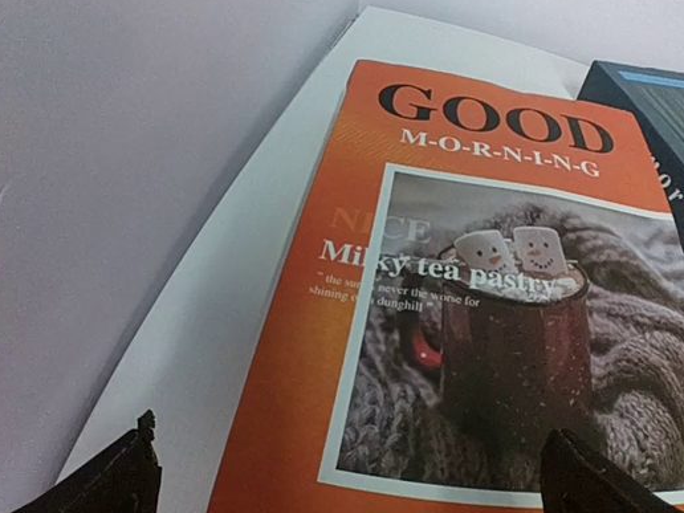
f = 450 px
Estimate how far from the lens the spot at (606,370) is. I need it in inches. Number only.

5.3

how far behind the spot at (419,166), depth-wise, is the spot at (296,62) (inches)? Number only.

3.8

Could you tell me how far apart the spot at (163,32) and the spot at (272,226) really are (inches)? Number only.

4.2

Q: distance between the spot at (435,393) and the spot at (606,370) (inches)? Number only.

2.5

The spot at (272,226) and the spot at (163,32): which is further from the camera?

spot at (272,226)

